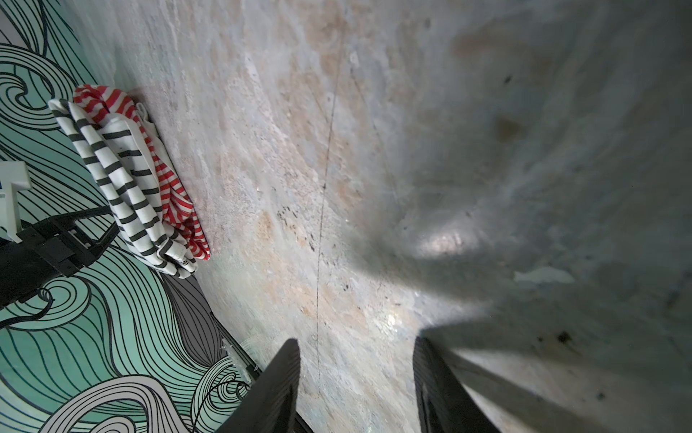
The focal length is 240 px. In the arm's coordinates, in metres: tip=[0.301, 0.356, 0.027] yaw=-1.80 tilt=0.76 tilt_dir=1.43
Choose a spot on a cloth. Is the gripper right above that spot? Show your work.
Cloth: pixel (111, 149)
Going straight down, the gripper lands at: (352, 352)
Gap right in the picture ~ -0.273 m
Gap up in the picture ~ 0.025 m
Picture right, in the arm's axes = (cos(yaw), sin(yaw)) = (cos(-1.80), sin(-1.80)) = (-0.227, -0.974)
Picture up, in the arm's axes = (-sin(yaw), cos(yaw)) = (0.974, -0.227)
Move = gap right * picture right + gap up * picture up = -0.273 * (-0.227, -0.974) + 0.025 * (0.974, -0.227) = (0.086, 0.260) m
Target = tip + move = (0.301, 0.356) + (0.086, 0.260) = (0.387, 0.616) m
Length of the move = sqrt(0.086**2 + 0.260**2) = 0.274 m
Lined up (within 0.02 m)? 0.274 >= 0.02, so no
